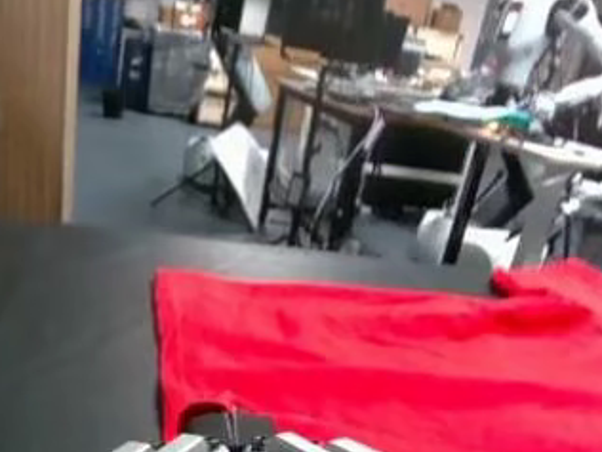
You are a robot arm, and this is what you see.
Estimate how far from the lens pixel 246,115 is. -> 394.8 centimetres.
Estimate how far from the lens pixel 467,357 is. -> 44.2 centimetres.
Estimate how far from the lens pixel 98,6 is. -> 683.0 centimetres.
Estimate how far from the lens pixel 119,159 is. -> 424.4 centimetres.
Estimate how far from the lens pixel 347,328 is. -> 44.0 centimetres.
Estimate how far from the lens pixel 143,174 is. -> 397.2 centimetres.
